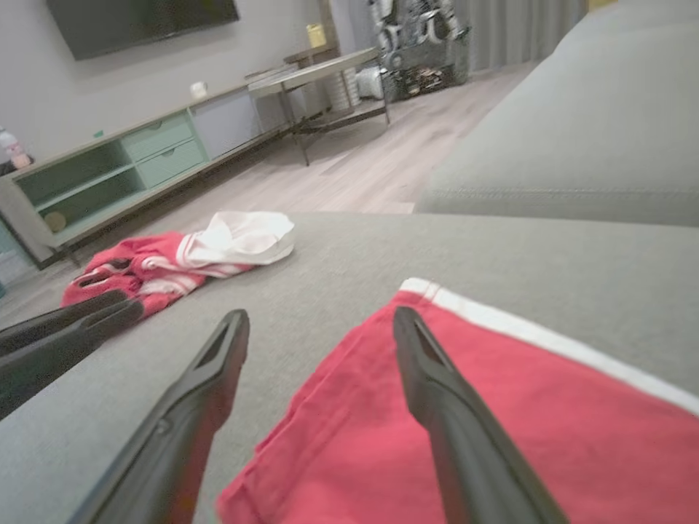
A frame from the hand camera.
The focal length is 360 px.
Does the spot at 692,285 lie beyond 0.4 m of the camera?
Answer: No
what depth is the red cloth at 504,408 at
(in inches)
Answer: 5.4 in
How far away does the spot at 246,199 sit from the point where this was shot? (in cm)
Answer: 192.7 cm
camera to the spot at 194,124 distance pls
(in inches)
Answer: 85.0 in
